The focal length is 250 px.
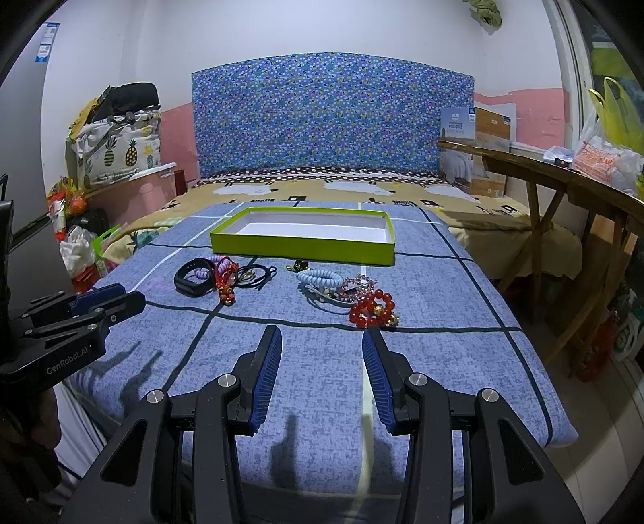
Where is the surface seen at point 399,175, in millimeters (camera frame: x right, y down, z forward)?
(494, -589, 1414)

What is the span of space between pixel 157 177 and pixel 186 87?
2.755ft

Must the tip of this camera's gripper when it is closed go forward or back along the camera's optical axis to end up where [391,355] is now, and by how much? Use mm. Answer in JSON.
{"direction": "back", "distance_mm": 39}

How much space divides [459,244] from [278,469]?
0.437m

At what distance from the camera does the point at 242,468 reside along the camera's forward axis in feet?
0.361

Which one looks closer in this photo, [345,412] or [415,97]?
[345,412]

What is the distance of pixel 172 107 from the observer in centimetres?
126.4

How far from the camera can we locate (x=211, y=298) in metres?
0.265

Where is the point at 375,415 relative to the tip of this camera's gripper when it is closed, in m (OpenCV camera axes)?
(0.037, 0.063, 0.018)

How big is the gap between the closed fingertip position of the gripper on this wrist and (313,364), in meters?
0.073

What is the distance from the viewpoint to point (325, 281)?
26.4cm

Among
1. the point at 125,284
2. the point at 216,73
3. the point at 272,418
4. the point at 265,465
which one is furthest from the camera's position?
the point at 216,73

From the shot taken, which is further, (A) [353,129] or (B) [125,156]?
(A) [353,129]

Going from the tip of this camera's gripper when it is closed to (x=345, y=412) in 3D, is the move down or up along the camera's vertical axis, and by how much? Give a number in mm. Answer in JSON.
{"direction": "down", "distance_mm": 62}

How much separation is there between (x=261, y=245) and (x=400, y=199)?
77.3 cm

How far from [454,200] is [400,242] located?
83.9 cm

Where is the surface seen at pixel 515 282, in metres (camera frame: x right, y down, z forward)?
(0.754, 0.046, 0.739)

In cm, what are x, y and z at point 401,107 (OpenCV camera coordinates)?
(53.0, -105.9, 130.2)

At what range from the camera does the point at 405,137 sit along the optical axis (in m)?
1.407

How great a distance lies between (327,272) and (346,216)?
0.638 ft

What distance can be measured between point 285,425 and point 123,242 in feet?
3.079

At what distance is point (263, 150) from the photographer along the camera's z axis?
1478mm

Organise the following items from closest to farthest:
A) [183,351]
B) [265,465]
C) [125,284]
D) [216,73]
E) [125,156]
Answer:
[265,465] < [183,351] < [125,284] < [125,156] < [216,73]

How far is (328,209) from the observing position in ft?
1.528

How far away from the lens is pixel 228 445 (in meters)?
0.050

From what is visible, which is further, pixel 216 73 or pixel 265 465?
pixel 216 73

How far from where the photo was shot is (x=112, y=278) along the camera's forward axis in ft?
0.975
